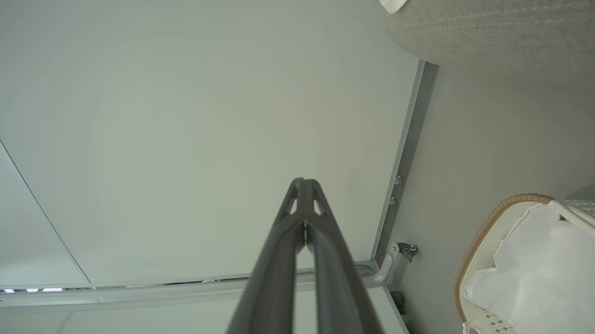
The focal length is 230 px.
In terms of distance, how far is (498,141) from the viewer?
50.2 centimetres

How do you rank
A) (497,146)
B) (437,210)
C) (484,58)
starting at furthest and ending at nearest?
(437,210) → (497,146) → (484,58)

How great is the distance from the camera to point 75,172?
0.660 metres

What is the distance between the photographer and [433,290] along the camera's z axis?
2.458 feet

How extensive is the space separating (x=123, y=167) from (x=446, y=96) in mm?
973

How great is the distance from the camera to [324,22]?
1.826 ft

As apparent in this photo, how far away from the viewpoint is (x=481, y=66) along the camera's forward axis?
9.17 inches

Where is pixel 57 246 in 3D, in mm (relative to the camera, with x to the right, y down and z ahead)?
(-864, 226, 777)

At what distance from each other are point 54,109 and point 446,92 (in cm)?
107.1

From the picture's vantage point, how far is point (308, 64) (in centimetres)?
60.3

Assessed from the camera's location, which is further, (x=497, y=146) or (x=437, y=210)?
(x=437, y=210)

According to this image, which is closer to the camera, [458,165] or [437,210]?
[458,165]

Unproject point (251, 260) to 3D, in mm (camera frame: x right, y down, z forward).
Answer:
(-196, 323, 956)

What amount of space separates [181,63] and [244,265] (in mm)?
769

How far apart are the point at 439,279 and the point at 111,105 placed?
42.74 inches

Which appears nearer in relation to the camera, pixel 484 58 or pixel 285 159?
pixel 484 58

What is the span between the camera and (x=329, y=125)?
69.8cm

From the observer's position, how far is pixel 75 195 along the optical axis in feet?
2.290

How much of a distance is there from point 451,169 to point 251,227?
68.6 centimetres

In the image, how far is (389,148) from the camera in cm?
76.4

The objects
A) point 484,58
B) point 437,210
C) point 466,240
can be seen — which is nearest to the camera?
point 484,58

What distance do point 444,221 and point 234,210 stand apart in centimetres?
68.4

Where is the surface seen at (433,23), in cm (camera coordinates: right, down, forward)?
(13.7, -16.2, 22.6)
